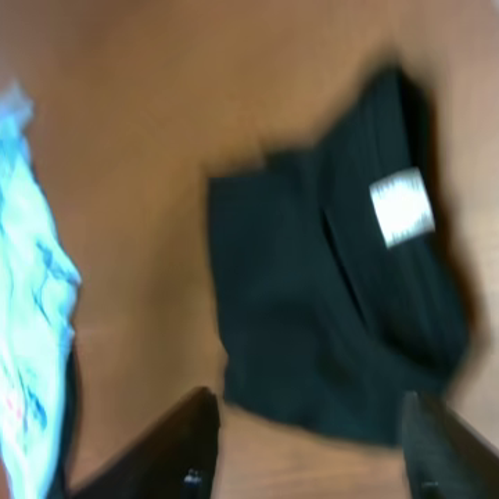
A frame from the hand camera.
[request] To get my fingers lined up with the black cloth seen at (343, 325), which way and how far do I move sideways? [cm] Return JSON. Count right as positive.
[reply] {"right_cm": 2}
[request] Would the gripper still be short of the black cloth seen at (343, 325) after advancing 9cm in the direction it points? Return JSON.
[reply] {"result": true}
